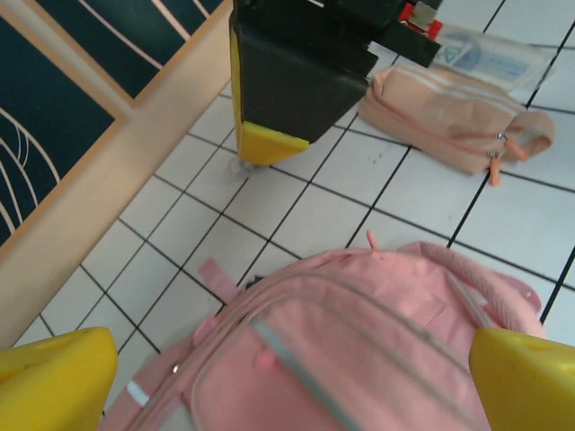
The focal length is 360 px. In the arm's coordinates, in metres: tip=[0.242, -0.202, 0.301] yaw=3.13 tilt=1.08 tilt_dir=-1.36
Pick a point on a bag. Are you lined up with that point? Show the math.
Bag: pixel (460, 118)
Going straight down, the gripper lands at: (394, 409)
Error right in the image ≈ 0.120 m
Error up in the image ≈ 0.312 m
Image right, in the arm's axes = (cos(yaw), sin(yaw)) = (cos(3.13), sin(3.13)) = (-1.000, 0.012)
Image up, in the arm's axes = (-sin(yaw), cos(yaw)) = (-0.012, -1.000)
Move = error right × image right + error up × image up = 0.120 × (-1.000, 0.012) + 0.312 × (-0.012, -1.000) = (-0.124, -0.311) m
New position = tip + move = (0.242, -0.202) + (-0.124, -0.311) = (0.118, -0.513) m
Length of the move = √((-0.124)² + (-0.311)²) = 0.335 m
Lined up (within 0.02 m)? 0.335 ≥ 0.02, so no
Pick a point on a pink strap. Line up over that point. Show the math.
Pink strap: pixel (220, 285)
Going straight down, the gripper lands at: (394, 409)
Error right in the image ≈ -0.211 m
Error up in the image ≈ 0.157 m
Image right, in the arm's axes = (cos(yaw), sin(yaw)) = (cos(3.13), sin(3.13)) = (-1.000, 0.012)
Image up, in the arm's axes = (-sin(yaw), cos(yaw)) = (-0.012, -1.000)
Move = error right × image right + error up × image up = -0.211 × (-1.000, 0.012) + 0.157 × (-0.012, -1.000) = (0.209, -0.160) m
New position = tip + move = (0.242, -0.202) + (0.209, -0.160) = (0.451, -0.362) m
Length of the move = √(0.209² + (-0.160)²) = 0.263 m
Lined up already (within 0.02 m)? 0.263 ≥ 0.02, so no
